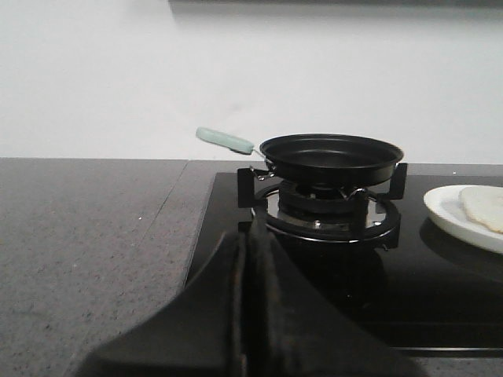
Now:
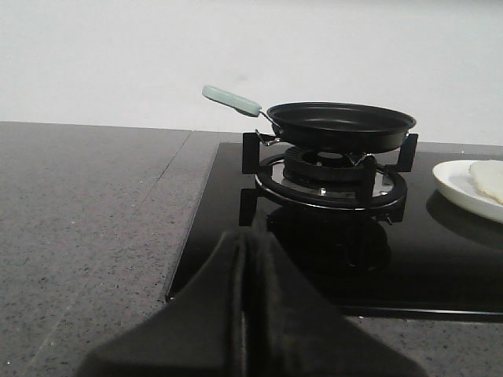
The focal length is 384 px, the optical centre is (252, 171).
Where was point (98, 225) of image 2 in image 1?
[99, 268]
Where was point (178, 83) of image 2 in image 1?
[174, 116]
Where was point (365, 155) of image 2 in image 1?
[356, 189]
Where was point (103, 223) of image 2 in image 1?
[104, 265]
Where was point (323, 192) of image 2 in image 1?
[317, 225]
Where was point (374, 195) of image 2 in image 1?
[367, 226]
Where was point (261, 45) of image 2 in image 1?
[253, 78]
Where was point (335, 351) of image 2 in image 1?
on the gripper
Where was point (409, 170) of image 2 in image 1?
[400, 197]
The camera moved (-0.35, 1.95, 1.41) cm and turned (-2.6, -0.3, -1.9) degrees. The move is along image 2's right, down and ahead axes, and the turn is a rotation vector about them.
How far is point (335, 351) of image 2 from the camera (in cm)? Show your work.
In image 1: it moves with the camera, so can't triangulate
Depth by eye ≈ 6.1 cm
